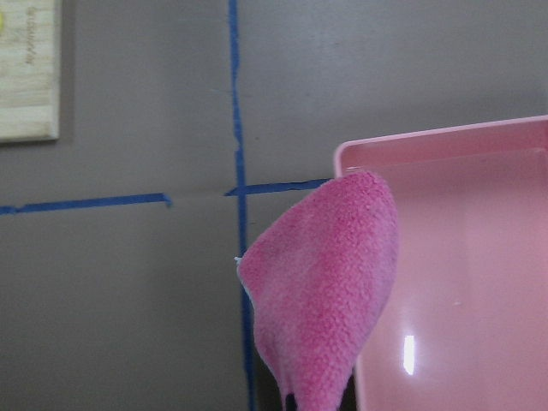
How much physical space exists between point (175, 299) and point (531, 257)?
1.262 ft

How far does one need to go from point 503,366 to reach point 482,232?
141mm

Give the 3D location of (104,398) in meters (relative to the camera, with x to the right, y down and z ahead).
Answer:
(-0.190, 0.218, 0.442)

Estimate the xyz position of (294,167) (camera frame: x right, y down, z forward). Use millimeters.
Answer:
(21, -41, 441)

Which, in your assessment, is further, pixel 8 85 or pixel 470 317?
pixel 8 85

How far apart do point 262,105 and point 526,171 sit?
29.3 centimetres

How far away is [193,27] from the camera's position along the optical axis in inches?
18.05

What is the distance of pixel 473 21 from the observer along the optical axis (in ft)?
1.432

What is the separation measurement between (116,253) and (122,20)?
27.2cm

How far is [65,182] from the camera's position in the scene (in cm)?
45.7

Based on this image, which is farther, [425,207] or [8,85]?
[8,85]

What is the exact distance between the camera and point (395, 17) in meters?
0.443

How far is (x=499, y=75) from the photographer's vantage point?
0.431 metres

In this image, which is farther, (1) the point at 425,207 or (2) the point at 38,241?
(2) the point at 38,241

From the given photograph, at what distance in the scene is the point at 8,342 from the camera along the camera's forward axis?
17.86 inches

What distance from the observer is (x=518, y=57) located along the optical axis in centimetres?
43.1

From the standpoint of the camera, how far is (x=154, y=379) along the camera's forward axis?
1.441ft

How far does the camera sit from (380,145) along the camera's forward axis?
35.8 centimetres

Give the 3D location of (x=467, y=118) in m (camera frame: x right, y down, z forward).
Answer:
(0.210, -0.093, 0.431)

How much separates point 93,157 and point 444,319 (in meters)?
0.428

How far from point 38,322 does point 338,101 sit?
423 mm
